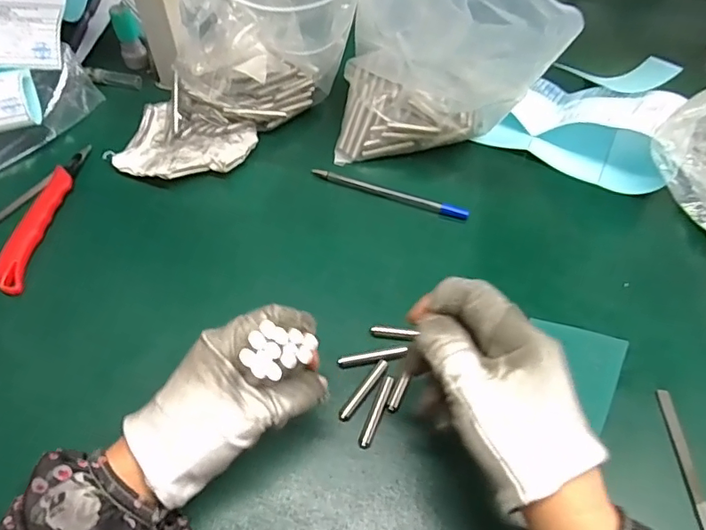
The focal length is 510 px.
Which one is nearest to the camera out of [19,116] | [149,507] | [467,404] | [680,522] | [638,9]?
[467,404]

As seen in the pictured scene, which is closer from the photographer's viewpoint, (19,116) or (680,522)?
(680,522)

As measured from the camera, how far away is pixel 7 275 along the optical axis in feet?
1.248

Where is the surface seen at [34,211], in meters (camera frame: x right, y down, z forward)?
(-0.259, -0.044, 0.413)

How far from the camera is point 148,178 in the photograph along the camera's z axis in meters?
0.441

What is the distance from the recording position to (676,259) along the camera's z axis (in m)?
0.440

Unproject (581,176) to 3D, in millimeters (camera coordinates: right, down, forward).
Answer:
(215, -83, 479)

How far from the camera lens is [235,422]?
0.258 meters

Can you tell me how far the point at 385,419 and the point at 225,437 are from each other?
0.114 m

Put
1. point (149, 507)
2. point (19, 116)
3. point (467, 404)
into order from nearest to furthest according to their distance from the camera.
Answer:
point (467, 404) → point (149, 507) → point (19, 116)

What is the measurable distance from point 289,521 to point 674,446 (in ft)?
0.810

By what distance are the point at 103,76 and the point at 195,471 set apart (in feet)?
1.449

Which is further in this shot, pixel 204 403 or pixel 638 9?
pixel 638 9

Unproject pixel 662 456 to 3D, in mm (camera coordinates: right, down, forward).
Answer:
(197, 122, 323)

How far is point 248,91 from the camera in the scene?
48.0 cm

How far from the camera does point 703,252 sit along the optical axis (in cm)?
44.9

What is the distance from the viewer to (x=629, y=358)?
361mm

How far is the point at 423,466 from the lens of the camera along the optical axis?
316 mm

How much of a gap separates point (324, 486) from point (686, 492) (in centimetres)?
22.1

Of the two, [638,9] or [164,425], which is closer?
[164,425]

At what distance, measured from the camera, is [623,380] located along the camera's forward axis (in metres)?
0.353

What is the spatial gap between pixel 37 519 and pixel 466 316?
0.724 feet

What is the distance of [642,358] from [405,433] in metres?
0.183
